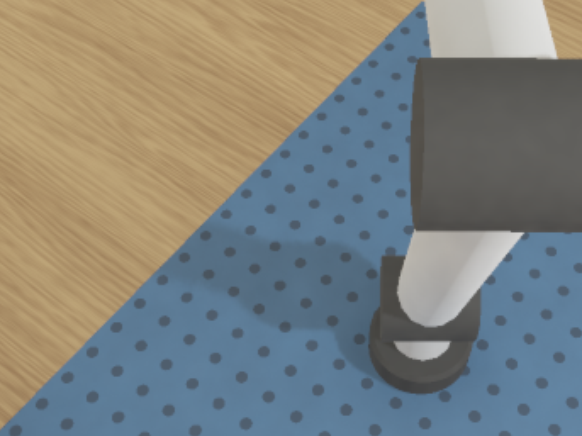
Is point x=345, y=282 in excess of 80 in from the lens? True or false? false
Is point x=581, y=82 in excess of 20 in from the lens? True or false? false
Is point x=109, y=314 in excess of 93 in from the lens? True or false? false
